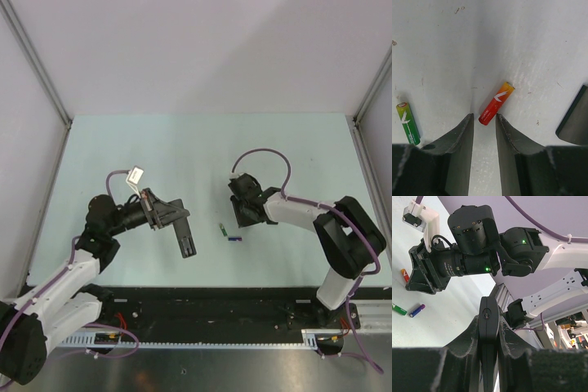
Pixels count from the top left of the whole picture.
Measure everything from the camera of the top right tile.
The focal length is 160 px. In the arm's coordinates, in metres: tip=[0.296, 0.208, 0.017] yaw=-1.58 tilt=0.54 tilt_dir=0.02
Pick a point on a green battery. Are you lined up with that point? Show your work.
Green battery: pixel (408, 123)
Spot straight below the gripper: (484, 116)
Gap right in the image ≈ -0.069 m
Gap up in the image ≈ -0.004 m
Image right, in the arm's axes = (cos(yaw), sin(yaw)) = (cos(-1.58), sin(-1.58)) = (-0.009, -1.000)
Image up, in the arm's axes = (-sin(yaw), cos(yaw)) = (1.000, -0.009)
Move = gap right · image right + gap up · image up = -0.069 · (-0.009, -1.000) + (-0.004) · (1.000, -0.009) = (-0.003, 0.069) m
New position = tip + move = (0.296, 0.208) + (-0.003, 0.069) = (0.293, 0.277) m
Length of the move = √((-0.003)² + 0.069²) = 0.069 m
Lined up (within 0.02 m)? 0.069 ≥ 0.02, so no
